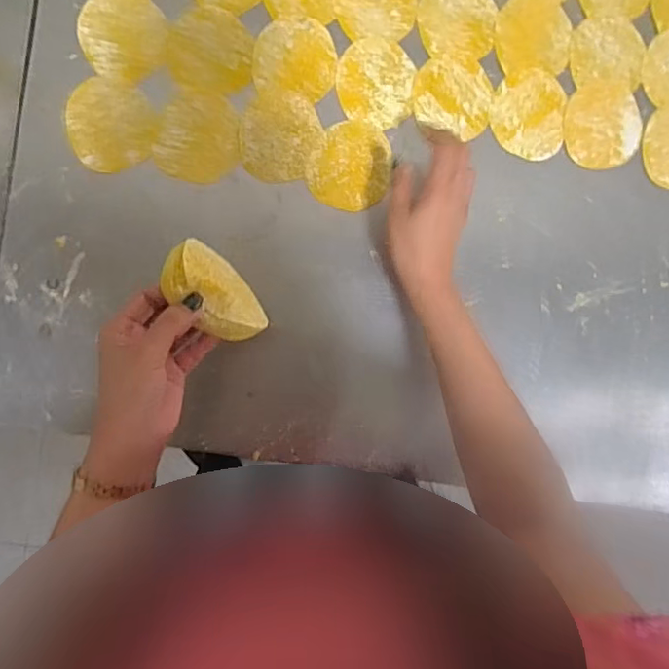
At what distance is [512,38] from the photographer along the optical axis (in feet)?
1.803

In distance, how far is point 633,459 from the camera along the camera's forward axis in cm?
54.9

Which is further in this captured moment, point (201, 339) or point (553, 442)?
point (553, 442)

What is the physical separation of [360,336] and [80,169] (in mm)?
306

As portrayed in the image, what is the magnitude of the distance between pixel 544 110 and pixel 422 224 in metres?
0.219

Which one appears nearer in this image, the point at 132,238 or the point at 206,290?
the point at 206,290

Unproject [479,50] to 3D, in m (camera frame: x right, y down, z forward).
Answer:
(0.144, -0.280, 0.549)

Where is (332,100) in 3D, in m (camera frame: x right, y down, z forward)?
(-0.001, -0.226, 0.543)

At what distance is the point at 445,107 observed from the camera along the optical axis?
547 millimetres

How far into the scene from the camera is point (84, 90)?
0.528 m

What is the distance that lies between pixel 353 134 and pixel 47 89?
0.936 ft

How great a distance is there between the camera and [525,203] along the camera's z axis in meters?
0.550

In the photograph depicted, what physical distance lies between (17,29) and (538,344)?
57.5cm

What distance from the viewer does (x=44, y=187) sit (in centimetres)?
52.6

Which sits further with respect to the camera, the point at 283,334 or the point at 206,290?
the point at 283,334

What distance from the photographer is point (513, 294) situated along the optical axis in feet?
1.795

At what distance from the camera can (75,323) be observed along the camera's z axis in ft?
1.718

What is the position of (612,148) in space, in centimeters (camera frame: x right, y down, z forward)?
(28.1, -18.7, 55.3)

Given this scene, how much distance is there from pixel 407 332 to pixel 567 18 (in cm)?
35.1

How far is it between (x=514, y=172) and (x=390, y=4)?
0.664 feet

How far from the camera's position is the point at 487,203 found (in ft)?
1.809
